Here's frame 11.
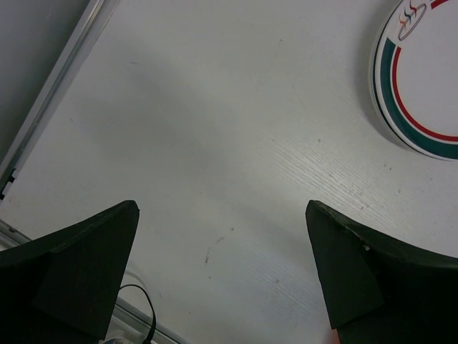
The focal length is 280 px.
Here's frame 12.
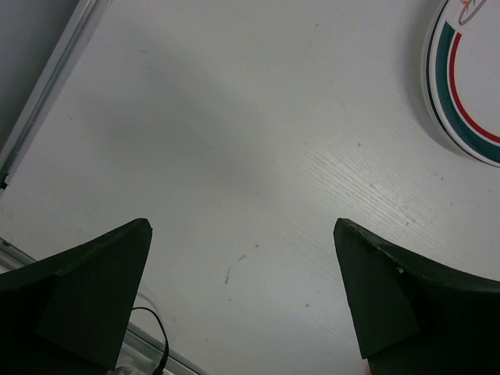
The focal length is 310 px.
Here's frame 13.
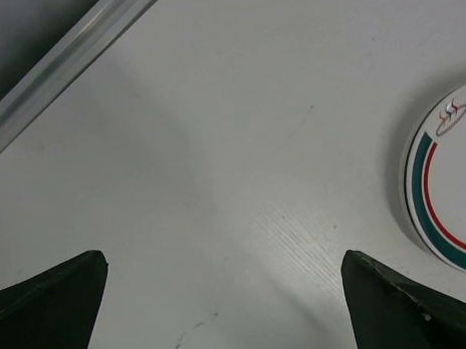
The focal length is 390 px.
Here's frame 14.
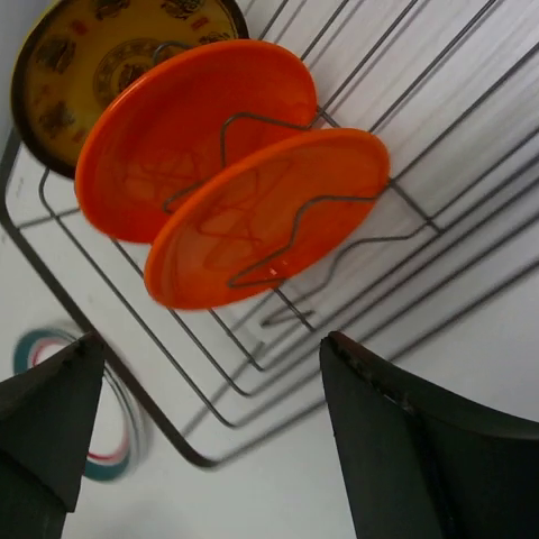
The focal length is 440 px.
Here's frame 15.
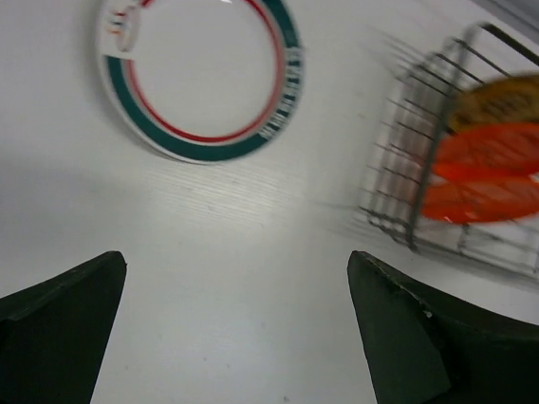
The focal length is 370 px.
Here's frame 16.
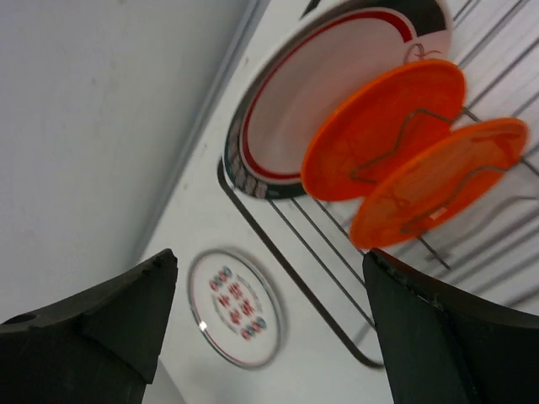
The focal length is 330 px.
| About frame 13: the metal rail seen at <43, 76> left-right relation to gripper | left |
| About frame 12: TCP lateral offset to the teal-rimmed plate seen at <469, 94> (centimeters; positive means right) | 21.3 |
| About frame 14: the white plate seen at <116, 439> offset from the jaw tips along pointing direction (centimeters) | 11.3 |
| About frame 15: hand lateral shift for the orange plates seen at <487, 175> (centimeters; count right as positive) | 29.2 |
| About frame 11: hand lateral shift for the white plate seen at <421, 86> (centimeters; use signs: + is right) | 22.1 |
